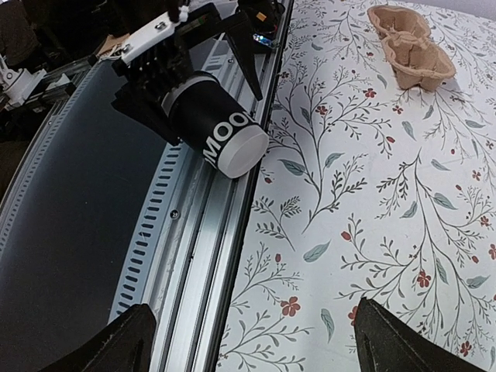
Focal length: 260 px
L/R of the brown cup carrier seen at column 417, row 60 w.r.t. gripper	Right
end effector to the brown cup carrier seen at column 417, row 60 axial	30 cm
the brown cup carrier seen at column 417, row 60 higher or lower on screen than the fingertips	Higher
